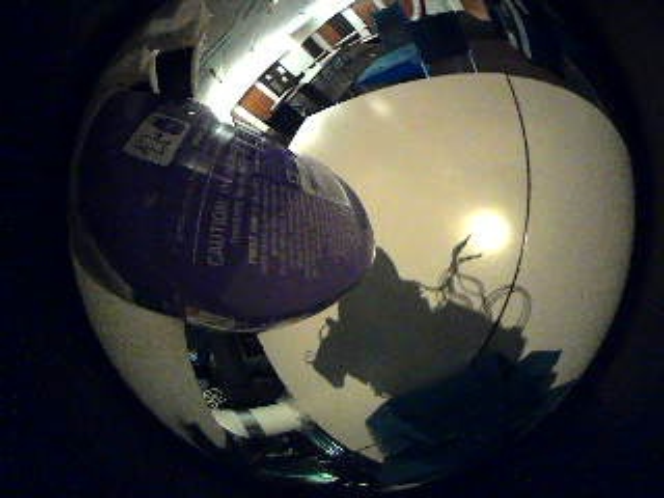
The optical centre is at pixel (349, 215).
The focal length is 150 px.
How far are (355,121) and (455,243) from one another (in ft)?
1.391

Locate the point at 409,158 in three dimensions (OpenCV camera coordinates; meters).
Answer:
(0.100, -0.089, 0.257)

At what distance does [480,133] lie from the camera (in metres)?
0.189

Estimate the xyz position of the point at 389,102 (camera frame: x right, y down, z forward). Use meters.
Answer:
(0.100, -0.297, 0.374)

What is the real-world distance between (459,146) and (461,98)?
0.476 ft

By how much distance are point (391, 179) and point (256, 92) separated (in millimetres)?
5496

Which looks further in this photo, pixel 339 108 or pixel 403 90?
pixel 339 108

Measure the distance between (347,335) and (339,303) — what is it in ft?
0.168

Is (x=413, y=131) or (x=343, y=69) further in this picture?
(x=343, y=69)

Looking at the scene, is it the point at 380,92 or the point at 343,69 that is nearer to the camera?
the point at 380,92

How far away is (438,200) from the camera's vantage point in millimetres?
198

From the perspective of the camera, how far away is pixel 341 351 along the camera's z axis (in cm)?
18.5

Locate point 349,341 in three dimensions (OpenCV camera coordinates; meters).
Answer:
(-0.005, 0.197, 0.187)

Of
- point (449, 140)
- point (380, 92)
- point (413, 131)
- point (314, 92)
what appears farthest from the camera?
point (314, 92)

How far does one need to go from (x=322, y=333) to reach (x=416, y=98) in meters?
0.536

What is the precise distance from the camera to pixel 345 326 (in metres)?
0.201

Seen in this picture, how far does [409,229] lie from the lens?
0.209 m

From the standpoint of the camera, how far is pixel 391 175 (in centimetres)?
26.7

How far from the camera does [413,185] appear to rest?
232 millimetres

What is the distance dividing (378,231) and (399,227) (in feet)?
0.113

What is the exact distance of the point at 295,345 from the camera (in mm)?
238

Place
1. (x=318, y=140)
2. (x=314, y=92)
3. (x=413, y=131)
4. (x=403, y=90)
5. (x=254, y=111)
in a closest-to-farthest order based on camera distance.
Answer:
(x=413, y=131)
(x=403, y=90)
(x=318, y=140)
(x=314, y=92)
(x=254, y=111)

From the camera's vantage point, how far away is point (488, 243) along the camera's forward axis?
14.0 centimetres
